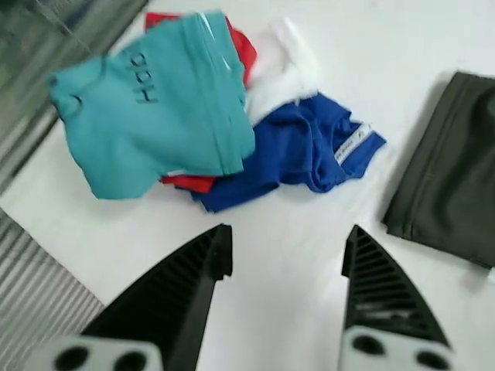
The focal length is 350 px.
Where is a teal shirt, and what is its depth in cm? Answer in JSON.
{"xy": [155, 100], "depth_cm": 30.6}
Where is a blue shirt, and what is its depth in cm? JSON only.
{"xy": [294, 154], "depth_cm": 31.6}
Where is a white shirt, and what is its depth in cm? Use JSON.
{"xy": [284, 66], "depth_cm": 35.4}
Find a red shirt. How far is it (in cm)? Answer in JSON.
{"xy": [240, 48], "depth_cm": 35.9}
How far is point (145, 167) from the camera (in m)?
0.313
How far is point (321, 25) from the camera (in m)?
0.388
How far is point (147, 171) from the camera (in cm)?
31.4
